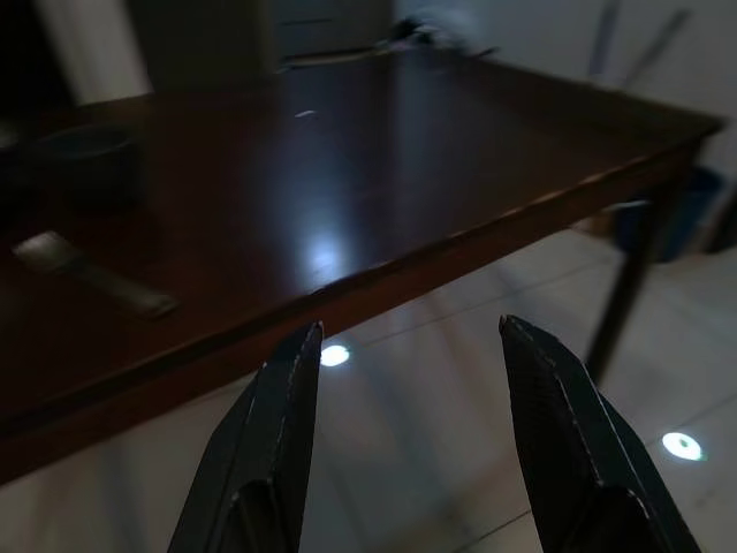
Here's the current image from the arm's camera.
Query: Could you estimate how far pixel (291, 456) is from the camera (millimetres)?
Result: The depth of pixel (291, 456) is 76 mm.
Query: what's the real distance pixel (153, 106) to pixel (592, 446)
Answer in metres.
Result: A string stretched from pixel (153, 106) to pixel (592, 446) would measure 0.911 m.
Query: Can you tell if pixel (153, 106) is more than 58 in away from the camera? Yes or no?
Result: No
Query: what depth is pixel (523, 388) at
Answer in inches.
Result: The z-distance from the camera to pixel (523, 388) is 3.8 in.
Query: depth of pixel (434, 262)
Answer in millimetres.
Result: The camera is separated from pixel (434, 262) by 400 mm.
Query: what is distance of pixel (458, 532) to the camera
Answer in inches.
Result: Measured from the camera, pixel (458, 532) is 33.9 in away.
